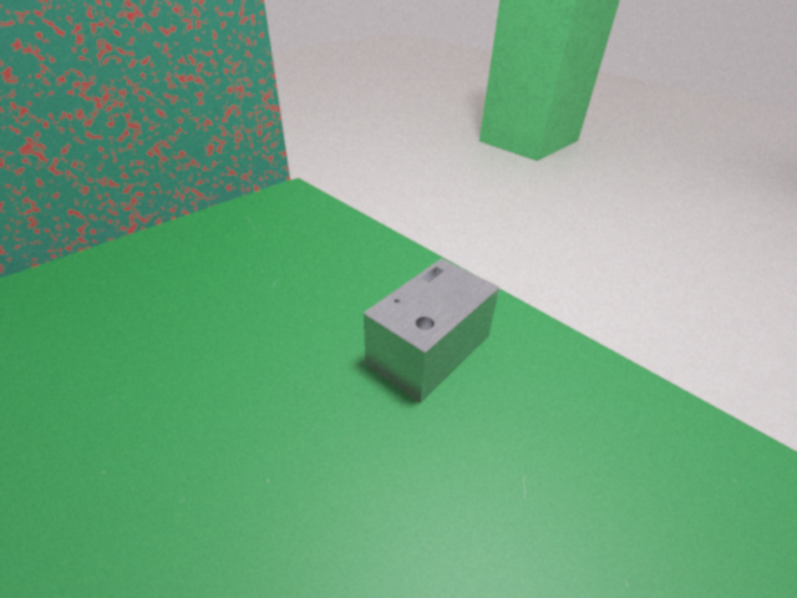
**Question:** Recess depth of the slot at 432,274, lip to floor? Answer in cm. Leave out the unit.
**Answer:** 1.2

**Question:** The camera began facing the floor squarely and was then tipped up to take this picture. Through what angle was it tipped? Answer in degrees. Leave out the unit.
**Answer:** 50

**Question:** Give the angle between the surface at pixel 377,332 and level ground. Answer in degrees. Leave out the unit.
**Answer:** 90

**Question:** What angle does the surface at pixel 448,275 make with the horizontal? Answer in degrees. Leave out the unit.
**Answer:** 1

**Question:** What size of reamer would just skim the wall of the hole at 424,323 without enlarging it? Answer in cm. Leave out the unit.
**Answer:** 1.8

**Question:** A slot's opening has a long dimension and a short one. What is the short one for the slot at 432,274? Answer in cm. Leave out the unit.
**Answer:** 1.2

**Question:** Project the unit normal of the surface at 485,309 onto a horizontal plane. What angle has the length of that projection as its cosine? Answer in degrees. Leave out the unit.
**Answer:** 1

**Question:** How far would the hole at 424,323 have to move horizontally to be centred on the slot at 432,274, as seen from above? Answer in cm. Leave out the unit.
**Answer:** 7.6

